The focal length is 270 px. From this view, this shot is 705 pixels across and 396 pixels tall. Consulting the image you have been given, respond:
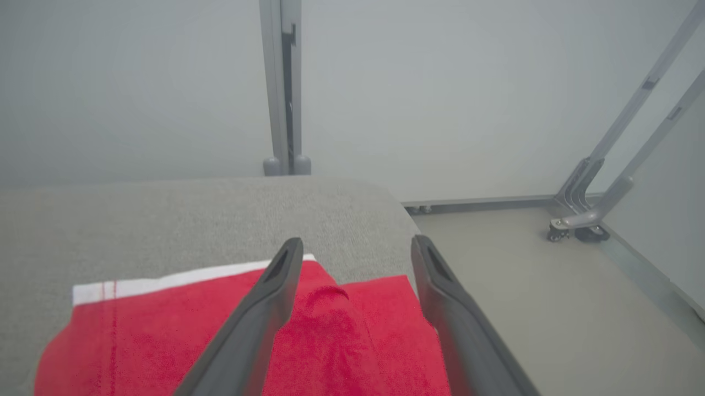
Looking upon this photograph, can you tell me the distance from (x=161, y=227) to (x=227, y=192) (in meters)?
0.08

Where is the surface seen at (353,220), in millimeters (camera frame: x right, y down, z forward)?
(2, 0, 311)

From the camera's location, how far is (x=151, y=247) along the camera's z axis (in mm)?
240

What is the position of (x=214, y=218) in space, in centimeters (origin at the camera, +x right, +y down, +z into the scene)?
(-14.4, -0.2, 28.3)

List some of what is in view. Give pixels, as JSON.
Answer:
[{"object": "floor", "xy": [524, 286]}]

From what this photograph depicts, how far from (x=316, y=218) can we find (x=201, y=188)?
146 mm

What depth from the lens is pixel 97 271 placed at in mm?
215

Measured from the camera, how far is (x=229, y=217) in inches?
11.28

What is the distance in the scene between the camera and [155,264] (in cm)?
22.7

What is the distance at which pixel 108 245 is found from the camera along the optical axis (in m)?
0.24

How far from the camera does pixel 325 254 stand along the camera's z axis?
0.26 m

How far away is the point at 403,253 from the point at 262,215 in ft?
0.51

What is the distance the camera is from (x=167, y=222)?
0.27 meters

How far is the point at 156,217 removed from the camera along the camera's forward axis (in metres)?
0.27

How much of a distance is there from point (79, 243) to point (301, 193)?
216mm
